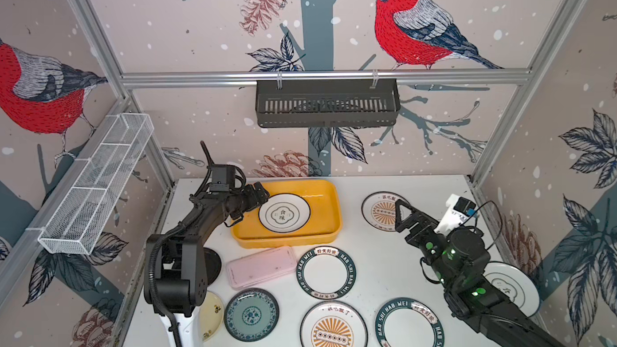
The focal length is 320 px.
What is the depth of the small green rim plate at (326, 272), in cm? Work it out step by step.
Edges: (326, 245), (326, 299)
Physical size ≈ 16.8 cm
Size in the image = 299 − 245 = 54 px
Depth = focal length × physical size ÷ size in the image = 320 × 16.8 ÷ 54 = 99.6 cm
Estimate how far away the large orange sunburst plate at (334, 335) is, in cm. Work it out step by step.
Edges: (300, 335), (367, 335)
Physical size ≈ 17.8 cm
Size in the image = 367 − 300 = 67 px
Depth = focal length × physical size ÷ size in the image = 320 × 17.8 ÷ 67 = 85.0 cm
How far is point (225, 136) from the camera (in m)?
1.125
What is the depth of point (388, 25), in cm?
87.0
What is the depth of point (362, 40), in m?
0.896
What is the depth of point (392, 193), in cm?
117.1
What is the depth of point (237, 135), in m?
1.126
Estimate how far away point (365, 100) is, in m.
0.957
